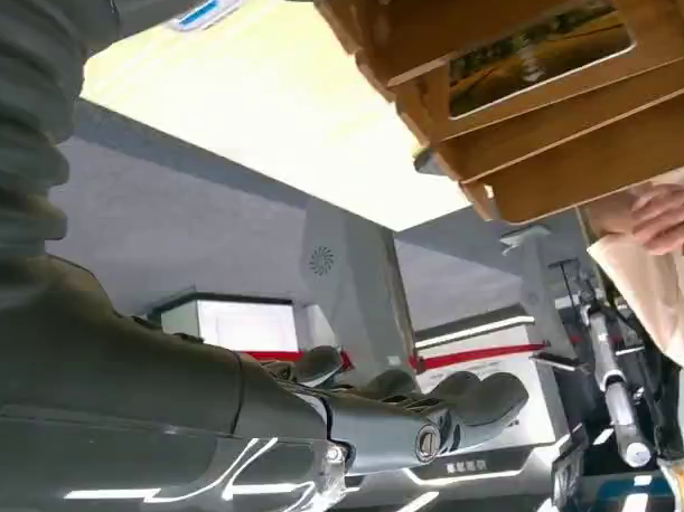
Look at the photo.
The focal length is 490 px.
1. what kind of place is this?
indoors, maybe a lab or workshop
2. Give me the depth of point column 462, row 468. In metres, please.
~7.37 m
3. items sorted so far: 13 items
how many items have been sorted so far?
13 items
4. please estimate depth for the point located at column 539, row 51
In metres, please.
~0.14 m
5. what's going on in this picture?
a dark robotic hand reaches across a tilted view of an indoor room, with a brown layered object at the top right and a person's hand at the right edge.
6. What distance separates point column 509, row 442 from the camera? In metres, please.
~7.18 m
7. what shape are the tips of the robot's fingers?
they're rounded.
